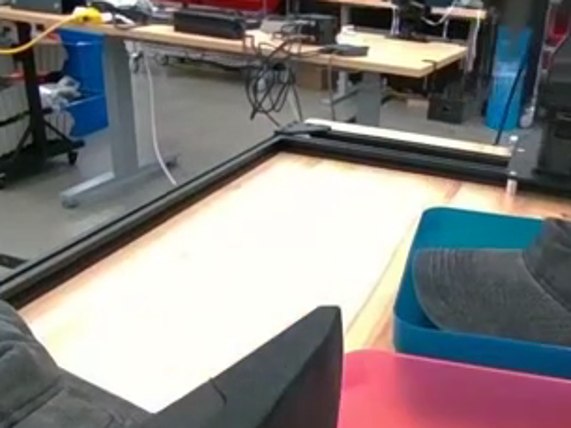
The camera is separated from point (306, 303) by 0.49 metres.
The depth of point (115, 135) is 3.22 metres.
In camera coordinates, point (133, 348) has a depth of 0.44 metres.
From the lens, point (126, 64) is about 3.14 metres away.
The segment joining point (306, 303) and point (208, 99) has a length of 4.22 metres.
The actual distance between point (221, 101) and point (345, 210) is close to 3.98 metres.
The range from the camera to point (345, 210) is 0.66 metres.
